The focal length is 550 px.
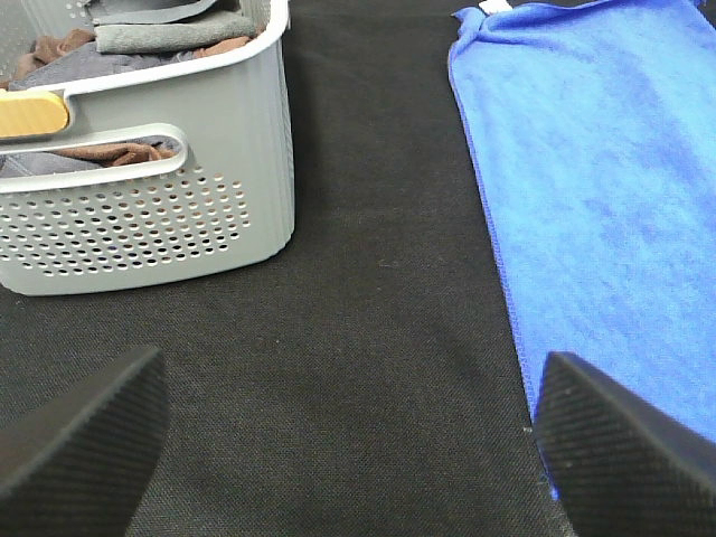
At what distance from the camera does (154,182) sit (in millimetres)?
350

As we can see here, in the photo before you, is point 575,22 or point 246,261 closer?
point 246,261

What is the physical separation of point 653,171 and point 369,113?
277mm

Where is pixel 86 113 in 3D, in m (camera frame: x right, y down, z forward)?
(-0.143, -0.070, 0.297)

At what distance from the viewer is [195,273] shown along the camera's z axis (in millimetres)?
440

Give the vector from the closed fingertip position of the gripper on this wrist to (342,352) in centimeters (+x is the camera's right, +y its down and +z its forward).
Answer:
(-0.9, 4.8, 28.4)

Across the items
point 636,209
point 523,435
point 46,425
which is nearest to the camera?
point 46,425

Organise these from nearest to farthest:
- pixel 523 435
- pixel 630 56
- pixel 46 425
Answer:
pixel 46 425, pixel 523 435, pixel 630 56

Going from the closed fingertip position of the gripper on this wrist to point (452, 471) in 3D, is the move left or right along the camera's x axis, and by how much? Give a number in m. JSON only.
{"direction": "right", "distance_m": 0.061}

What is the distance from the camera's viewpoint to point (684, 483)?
7.3 centimetres

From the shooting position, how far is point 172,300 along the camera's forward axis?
17.16 inches

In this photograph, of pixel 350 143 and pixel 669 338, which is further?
pixel 350 143

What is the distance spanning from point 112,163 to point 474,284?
310 millimetres

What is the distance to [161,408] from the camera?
109 mm

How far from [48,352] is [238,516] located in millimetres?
191

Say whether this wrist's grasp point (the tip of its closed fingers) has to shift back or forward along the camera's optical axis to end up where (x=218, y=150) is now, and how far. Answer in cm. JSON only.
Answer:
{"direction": "forward", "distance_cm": 22.5}

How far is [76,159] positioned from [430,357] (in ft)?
1.056

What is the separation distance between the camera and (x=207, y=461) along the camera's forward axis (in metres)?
0.358

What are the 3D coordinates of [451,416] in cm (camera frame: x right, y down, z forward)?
(6.4, 11.6, 37.2)

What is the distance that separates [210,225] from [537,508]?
0.926 ft

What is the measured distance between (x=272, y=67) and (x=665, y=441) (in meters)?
0.297

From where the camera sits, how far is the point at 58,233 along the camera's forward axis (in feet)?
1.214

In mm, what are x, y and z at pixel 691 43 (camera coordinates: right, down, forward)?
(382, -229, 634)

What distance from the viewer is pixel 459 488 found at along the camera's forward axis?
344 millimetres

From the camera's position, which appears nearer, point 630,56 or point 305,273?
point 305,273

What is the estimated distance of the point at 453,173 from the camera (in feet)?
1.708

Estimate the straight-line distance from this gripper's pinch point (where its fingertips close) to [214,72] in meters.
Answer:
0.231
